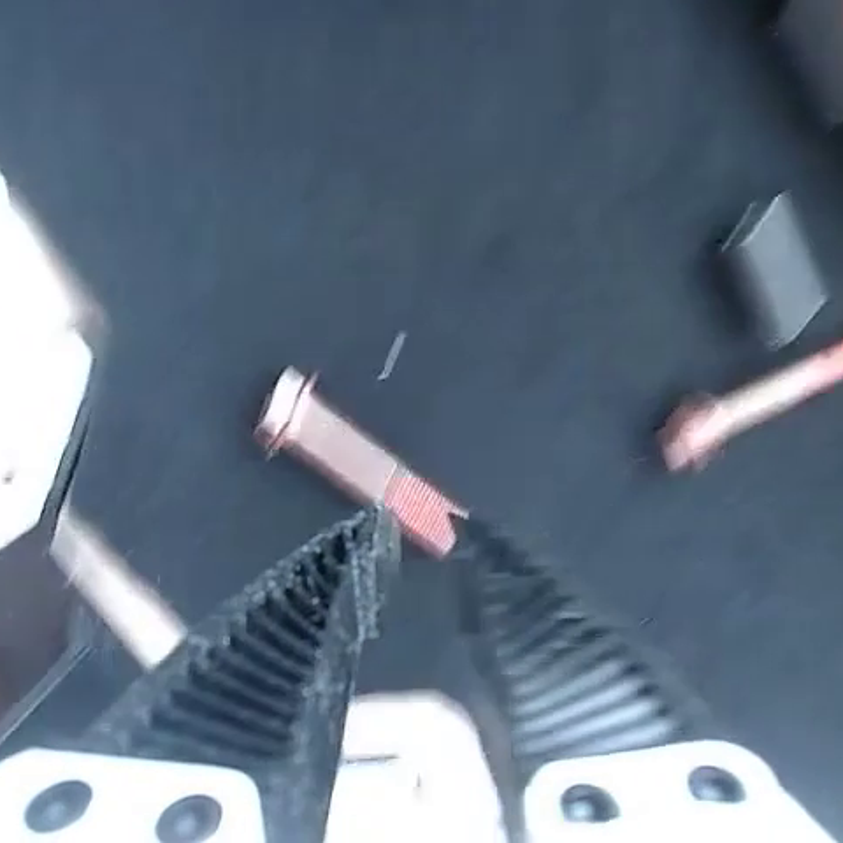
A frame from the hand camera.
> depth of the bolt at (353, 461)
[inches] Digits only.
10.5
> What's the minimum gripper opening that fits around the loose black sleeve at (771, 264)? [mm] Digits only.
24
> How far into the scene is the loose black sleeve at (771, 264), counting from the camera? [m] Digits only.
0.249
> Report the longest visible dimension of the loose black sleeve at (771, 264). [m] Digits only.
0.044
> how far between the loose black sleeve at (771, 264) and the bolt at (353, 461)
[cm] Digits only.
14.7
